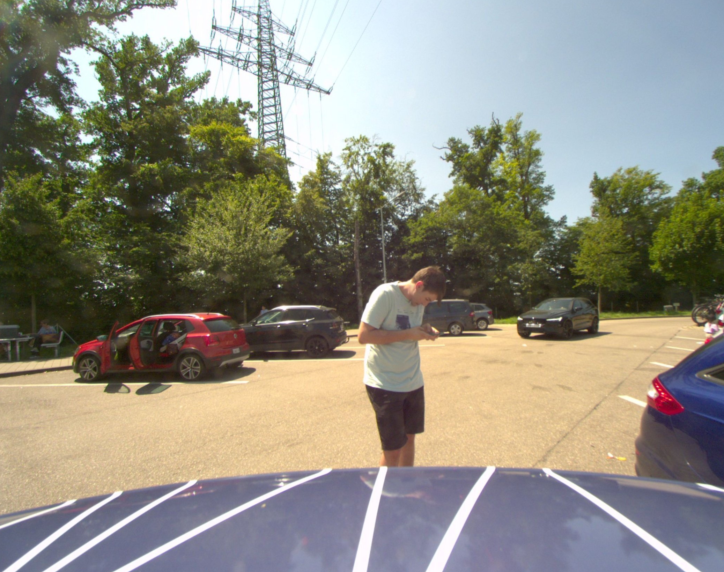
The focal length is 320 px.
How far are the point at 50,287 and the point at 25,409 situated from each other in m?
9.36

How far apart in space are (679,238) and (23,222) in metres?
39.1

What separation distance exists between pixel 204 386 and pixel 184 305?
52.8 ft

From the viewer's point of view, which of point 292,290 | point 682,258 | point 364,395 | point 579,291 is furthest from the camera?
point 579,291

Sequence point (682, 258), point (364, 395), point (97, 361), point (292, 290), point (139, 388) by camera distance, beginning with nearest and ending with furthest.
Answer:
point (364, 395) < point (97, 361) < point (139, 388) < point (292, 290) < point (682, 258)

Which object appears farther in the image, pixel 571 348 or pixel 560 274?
pixel 560 274

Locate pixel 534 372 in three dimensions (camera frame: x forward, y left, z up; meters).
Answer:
(6.95, -4.02, -2.00)

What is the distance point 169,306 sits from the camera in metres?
21.3

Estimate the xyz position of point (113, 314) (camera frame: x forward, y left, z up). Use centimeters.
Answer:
(2035, 1491, -180)

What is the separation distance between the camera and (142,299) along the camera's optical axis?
2084 centimetres

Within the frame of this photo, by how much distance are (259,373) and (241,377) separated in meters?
0.50

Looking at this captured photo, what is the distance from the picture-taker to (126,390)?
7.20m

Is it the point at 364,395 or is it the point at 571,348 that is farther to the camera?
the point at 571,348

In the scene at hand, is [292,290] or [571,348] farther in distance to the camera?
[292,290]

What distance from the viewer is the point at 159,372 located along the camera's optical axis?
7.19m

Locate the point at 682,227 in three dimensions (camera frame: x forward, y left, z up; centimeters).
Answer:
(2359, -2533, 461)

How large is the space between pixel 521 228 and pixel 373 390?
1315 inches

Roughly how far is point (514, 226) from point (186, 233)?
26.7 meters

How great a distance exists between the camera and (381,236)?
94.7 feet

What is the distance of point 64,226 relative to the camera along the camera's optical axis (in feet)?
43.8

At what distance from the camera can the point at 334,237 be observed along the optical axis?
29055 millimetres

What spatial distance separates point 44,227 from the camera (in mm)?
13178

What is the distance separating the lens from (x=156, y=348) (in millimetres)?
7419
